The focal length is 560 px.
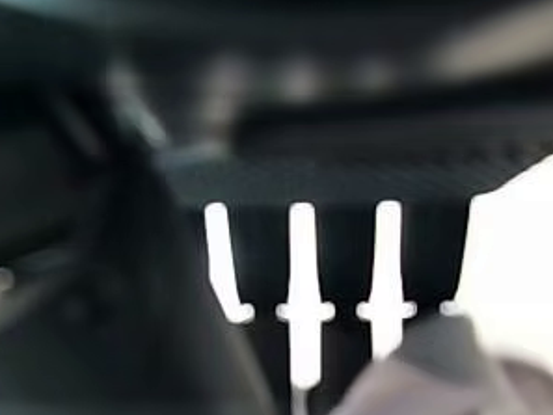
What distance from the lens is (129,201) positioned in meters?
0.058

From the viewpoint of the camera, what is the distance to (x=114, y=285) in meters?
0.057

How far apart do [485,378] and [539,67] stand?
0.064 m

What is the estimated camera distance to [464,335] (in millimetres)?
108

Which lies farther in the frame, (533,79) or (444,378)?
(444,378)

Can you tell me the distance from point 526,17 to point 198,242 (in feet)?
0.130

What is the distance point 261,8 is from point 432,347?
0.250 ft

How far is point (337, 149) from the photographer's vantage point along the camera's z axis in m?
0.070

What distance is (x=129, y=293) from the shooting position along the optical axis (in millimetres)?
58

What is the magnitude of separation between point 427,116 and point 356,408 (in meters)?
0.057

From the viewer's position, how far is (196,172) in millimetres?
75

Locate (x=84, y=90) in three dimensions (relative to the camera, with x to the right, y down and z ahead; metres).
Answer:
(-0.018, -0.011, 0.061)

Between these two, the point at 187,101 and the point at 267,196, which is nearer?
the point at 187,101

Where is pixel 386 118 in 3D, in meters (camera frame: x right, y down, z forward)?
(0.012, -0.010, 0.064)

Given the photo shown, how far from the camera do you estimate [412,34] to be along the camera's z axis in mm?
56

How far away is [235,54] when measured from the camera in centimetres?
5.7

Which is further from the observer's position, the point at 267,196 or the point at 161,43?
the point at 267,196

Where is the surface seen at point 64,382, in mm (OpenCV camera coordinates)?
(-21, 18, 57)

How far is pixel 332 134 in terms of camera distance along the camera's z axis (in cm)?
6.6

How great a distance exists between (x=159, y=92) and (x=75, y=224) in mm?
16
